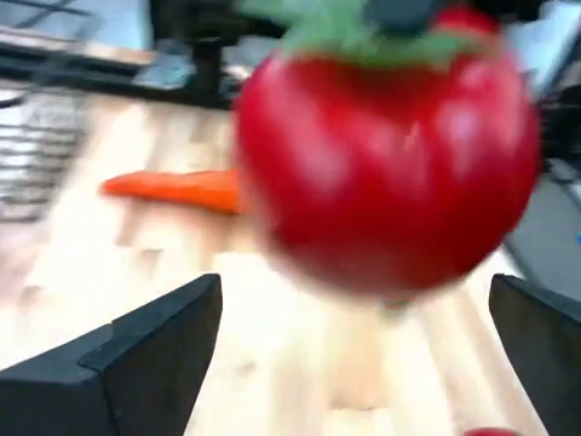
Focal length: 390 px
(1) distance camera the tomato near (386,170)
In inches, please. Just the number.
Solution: 3.0
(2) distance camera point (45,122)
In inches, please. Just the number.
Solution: 18.4
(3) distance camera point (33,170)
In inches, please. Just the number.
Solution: 15.8
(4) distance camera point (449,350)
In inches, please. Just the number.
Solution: 12.5
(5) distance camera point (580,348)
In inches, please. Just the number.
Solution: 2.7
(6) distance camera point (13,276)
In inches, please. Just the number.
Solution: 12.2
